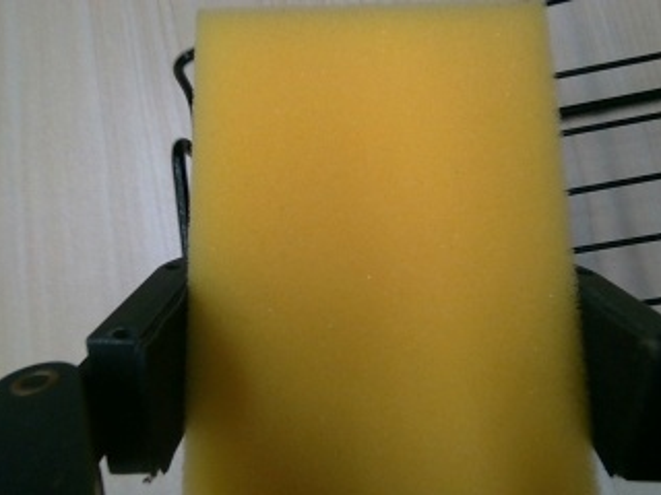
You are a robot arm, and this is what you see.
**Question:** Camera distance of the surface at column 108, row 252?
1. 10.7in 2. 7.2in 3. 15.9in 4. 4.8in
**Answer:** 2

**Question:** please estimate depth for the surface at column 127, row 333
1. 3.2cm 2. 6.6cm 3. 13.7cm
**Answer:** 2

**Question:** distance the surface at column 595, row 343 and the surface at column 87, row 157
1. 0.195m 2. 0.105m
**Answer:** 1

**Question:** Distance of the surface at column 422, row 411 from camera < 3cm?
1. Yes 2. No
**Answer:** 2

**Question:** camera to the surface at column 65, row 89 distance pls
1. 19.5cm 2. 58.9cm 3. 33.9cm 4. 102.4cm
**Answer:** 1

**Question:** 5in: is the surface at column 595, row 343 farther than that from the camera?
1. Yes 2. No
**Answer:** 2

